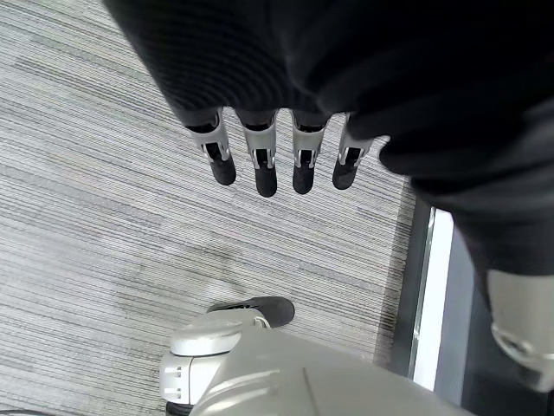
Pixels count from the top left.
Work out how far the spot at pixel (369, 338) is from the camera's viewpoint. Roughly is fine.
~55cm
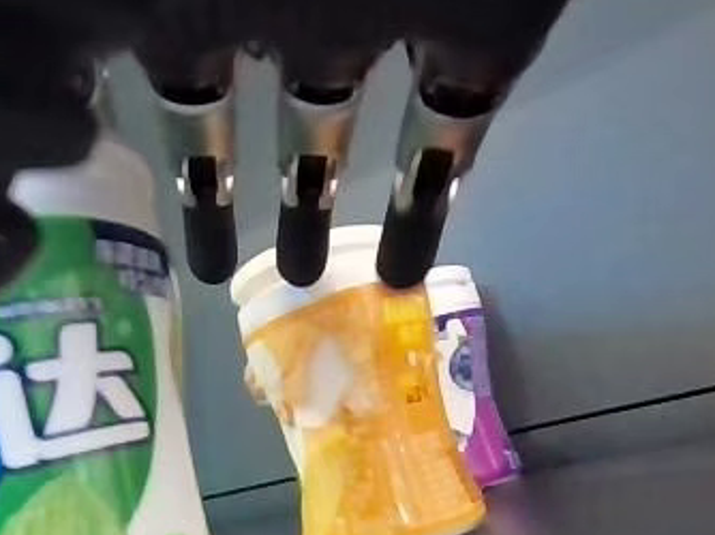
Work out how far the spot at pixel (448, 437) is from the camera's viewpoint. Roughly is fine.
~19cm
